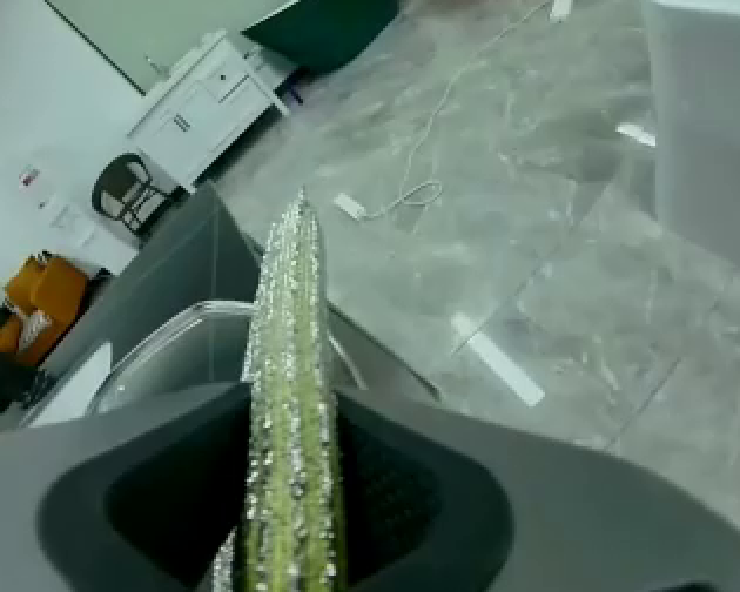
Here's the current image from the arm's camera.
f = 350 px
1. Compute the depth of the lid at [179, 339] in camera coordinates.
23.5 centimeters
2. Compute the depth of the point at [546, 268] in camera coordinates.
94.0 centimeters
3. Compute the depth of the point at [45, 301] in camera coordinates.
207.7 centimeters
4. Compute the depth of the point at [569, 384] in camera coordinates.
79.7 centimeters
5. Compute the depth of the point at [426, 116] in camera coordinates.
149.7 centimeters
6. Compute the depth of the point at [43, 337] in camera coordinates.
214.7 centimeters
